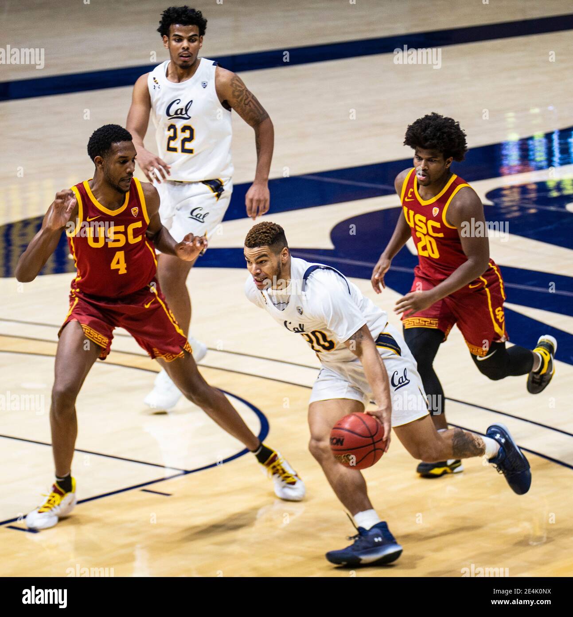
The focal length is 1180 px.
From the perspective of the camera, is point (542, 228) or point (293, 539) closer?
point (293, 539)

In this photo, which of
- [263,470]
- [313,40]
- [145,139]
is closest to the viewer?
[263,470]

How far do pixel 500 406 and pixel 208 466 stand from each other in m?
1.76

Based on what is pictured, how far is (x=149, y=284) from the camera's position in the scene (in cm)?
572

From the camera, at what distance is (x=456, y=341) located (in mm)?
7871

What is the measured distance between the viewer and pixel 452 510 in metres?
5.44

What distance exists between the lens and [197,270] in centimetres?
947

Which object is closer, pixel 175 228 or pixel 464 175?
pixel 175 228

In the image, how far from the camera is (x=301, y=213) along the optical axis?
35.5ft

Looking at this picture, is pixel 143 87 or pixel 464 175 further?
pixel 464 175

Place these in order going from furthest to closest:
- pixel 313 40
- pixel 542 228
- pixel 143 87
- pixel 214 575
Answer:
1. pixel 313 40
2. pixel 542 228
3. pixel 143 87
4. pixel 214 575

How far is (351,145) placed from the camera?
519 inches

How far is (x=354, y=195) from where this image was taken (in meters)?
11.4

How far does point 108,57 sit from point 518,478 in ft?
48.6

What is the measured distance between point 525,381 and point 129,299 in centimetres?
272

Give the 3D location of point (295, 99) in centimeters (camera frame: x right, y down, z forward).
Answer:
(12, -277, 1563)

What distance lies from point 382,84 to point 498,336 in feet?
35.6

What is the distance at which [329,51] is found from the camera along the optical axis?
62.4 feet

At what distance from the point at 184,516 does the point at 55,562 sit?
0.72m

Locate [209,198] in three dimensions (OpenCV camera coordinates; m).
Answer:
(-0.46, -0.66, 7.04)

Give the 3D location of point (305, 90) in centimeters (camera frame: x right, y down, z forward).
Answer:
(26, -298, 1619)

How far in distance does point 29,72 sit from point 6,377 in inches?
466

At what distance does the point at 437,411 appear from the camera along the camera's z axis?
5.79m
